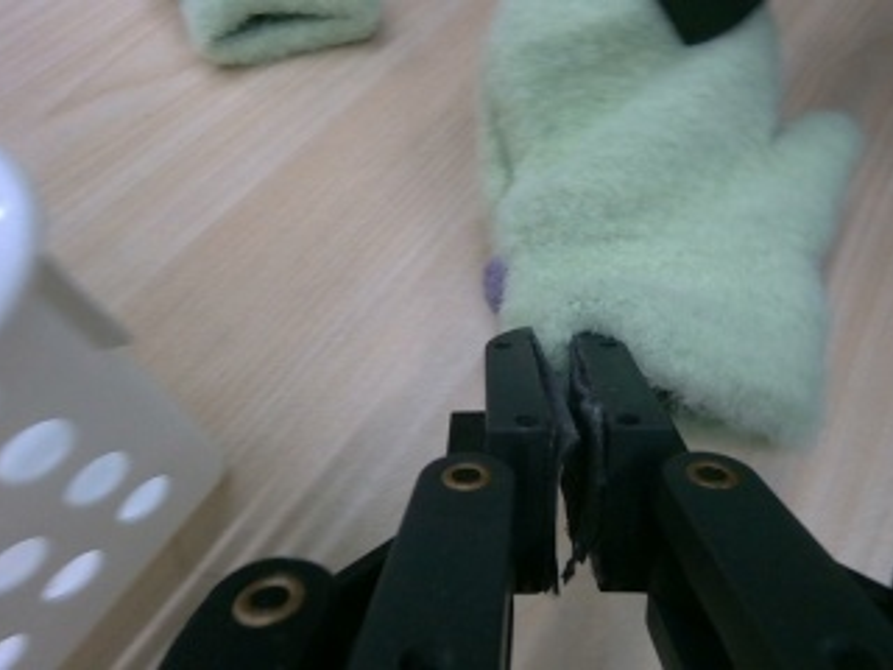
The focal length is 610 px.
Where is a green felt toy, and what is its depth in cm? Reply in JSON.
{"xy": [665, 196], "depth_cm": 13.2}
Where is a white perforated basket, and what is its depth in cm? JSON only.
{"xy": [65, 467], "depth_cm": 8.3}
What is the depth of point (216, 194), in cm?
16.5
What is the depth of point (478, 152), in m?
0.17
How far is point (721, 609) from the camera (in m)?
0.06
